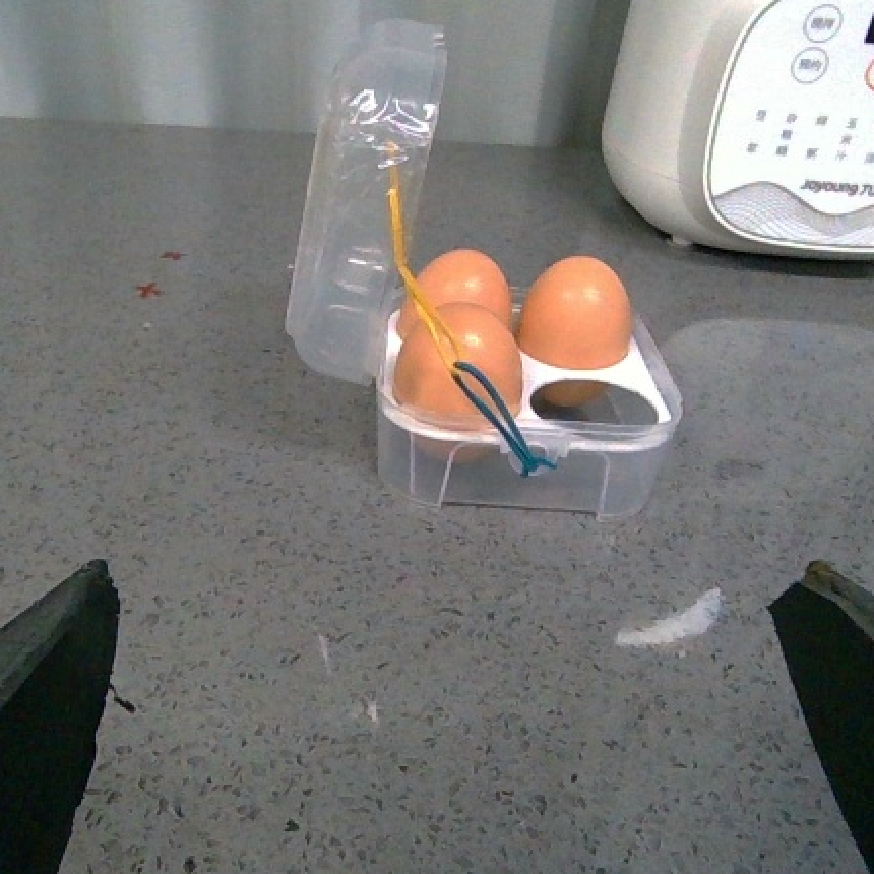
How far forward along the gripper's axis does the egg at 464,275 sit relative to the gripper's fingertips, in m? 0.200 meters
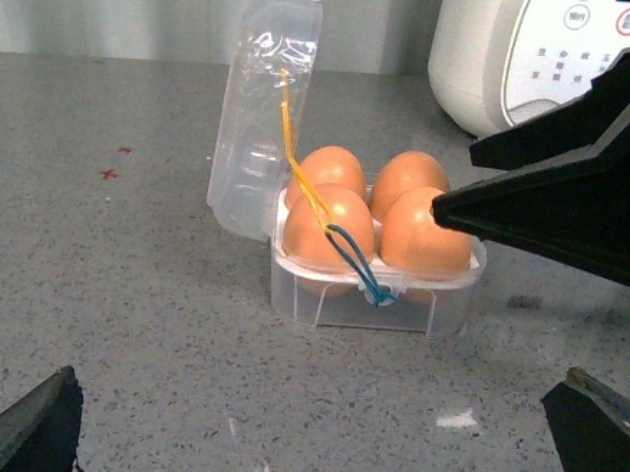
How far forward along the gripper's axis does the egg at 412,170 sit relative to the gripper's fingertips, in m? 0.200 meters
